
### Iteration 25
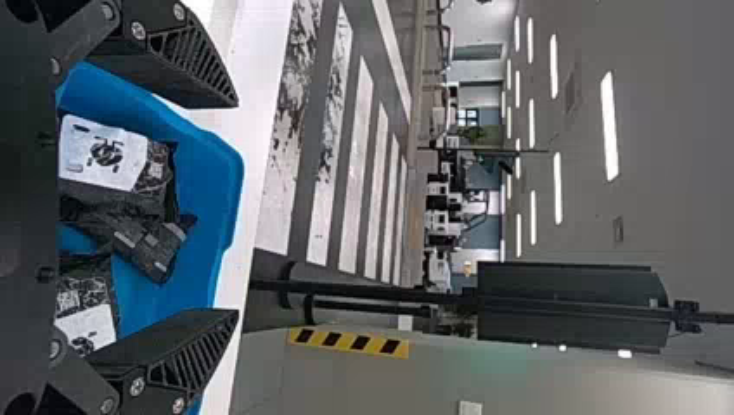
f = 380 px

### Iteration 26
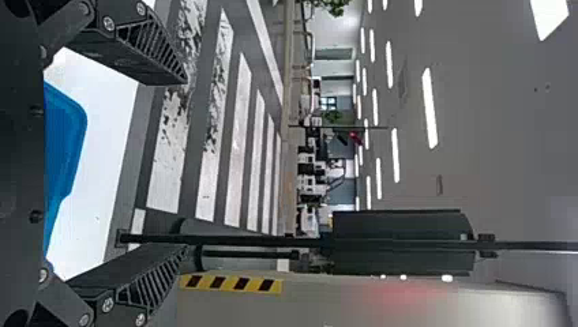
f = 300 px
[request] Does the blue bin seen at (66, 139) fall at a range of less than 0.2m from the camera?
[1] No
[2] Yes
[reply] [1] No
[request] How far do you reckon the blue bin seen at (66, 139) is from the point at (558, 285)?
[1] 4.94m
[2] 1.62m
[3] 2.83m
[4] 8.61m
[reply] [3] 2.83m
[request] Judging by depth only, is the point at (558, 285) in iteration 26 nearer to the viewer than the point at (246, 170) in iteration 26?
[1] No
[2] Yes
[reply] [2] Yes
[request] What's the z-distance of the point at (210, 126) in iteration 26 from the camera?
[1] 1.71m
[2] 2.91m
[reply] [2] 2.91m
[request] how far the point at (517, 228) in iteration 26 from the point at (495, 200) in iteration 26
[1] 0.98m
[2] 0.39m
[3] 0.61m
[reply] [2] 0.39m
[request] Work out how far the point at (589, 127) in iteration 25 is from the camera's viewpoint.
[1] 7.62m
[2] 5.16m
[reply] [2] 5.16m
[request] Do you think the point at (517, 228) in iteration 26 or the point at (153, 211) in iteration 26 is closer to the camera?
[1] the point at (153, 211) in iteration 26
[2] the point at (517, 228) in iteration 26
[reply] [1] the point at (153, 211) in iteration 26
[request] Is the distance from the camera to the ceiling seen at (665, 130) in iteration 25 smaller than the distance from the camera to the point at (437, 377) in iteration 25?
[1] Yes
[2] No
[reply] [2] No
